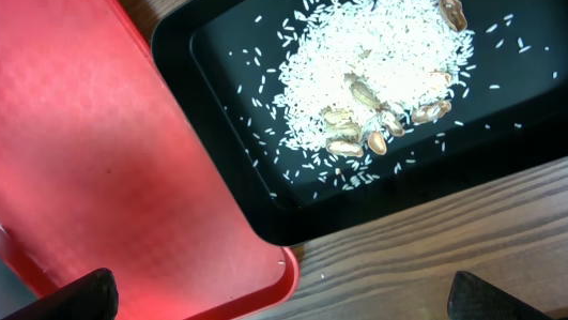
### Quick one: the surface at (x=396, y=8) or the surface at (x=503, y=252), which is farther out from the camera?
the surface at (x=503, y=252)

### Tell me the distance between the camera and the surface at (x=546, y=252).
0.278 m

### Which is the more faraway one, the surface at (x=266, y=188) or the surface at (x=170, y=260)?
the surface at (x=170, y=260)

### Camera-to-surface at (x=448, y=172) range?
0.258 m

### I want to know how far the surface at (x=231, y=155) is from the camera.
0.277 m

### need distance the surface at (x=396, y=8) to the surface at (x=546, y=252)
0.227 m

